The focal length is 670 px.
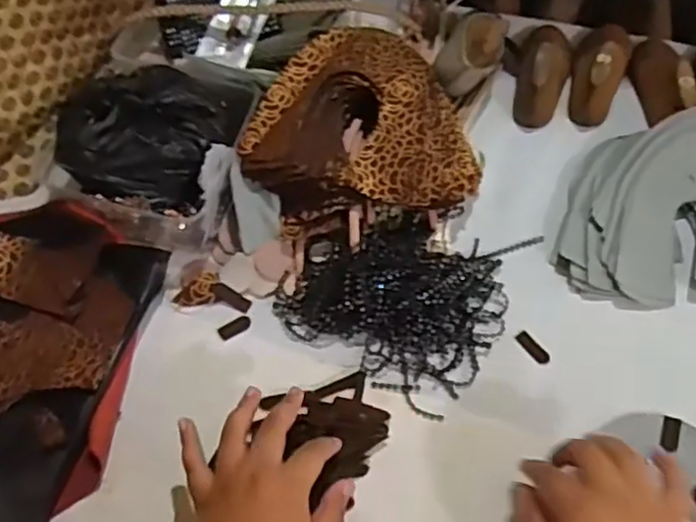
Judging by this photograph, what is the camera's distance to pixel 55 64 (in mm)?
659

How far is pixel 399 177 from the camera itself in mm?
543

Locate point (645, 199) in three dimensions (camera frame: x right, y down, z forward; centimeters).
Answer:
(25.6, -5.3, 57.5)

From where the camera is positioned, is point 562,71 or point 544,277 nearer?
point 544,277

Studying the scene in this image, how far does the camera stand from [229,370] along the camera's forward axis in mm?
525

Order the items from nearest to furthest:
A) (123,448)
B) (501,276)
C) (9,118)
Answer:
(123,448) < (501,276) < (9,118)

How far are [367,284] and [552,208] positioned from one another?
0.20 metres

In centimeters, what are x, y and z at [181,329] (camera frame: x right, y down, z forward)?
(-13.7, 5.7, 55.0)

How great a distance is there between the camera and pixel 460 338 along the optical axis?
0.53 metres

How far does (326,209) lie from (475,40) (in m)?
0.21

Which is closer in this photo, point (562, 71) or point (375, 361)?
point (375, 361)

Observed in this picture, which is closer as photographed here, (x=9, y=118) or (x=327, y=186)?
(x=327, y=186)

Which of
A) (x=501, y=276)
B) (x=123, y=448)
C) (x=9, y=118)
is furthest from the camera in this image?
(x=9, y=118)

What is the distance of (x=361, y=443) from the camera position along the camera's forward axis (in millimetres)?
485

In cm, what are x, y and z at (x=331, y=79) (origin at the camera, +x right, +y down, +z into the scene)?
(-1.4, -15.9, 58.3)

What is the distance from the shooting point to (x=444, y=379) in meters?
0.52

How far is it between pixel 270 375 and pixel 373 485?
0.384 feet

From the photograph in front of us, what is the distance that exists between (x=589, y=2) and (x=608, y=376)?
0.58m

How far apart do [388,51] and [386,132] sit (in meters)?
0.09

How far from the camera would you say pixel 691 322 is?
53.3 centimetres

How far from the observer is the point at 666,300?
1.779 feet

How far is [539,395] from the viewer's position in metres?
0.51

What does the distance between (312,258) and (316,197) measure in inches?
2.11
